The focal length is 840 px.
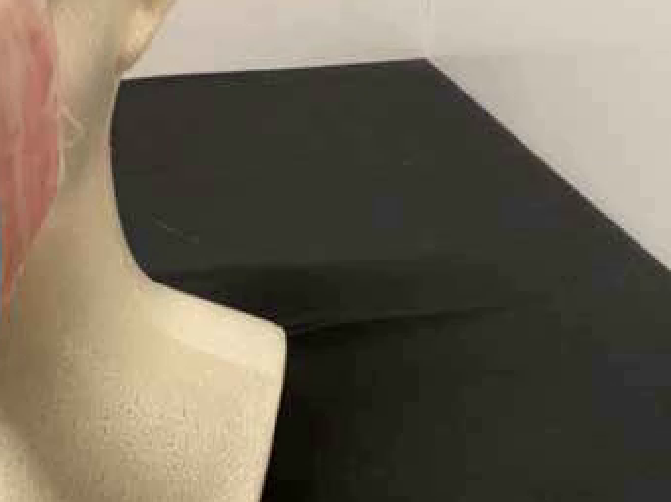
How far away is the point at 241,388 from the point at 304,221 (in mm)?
273

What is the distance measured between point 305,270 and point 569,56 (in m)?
0.26

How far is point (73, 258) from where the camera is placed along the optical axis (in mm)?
301

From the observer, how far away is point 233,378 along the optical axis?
0.34 m

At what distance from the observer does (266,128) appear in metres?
0.77

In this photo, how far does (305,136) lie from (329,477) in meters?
0.42

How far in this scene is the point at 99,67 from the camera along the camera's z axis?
10.48 inches

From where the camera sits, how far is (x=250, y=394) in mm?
342

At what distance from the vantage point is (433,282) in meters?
0.53

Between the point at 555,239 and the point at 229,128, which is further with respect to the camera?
the point at 229,128

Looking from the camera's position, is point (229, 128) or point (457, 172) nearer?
point (457, 172)

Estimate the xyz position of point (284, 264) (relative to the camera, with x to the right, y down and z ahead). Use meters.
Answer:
(-0.034, 0.009, 0.551)

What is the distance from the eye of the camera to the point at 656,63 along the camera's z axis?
543 millimetres

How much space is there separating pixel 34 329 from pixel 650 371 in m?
0.31

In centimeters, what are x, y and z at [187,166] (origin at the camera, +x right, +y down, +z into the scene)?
(-12.3, -7.1, 69.4)

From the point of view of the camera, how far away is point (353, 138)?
2.418 ft

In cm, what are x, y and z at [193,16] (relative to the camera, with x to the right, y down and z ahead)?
(-15.0, -24.7, 88.9)

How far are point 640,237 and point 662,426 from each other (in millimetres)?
183

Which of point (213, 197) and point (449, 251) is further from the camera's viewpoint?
point (213, 197)

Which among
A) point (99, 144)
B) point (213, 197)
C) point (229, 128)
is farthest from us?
point (229, 128)

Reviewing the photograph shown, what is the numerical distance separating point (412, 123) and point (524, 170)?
0.432 feet

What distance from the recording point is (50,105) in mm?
223

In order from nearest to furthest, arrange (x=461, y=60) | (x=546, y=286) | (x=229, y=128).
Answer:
(x=546, y=286) → (x=229, y=128) → (x=461, y=60)
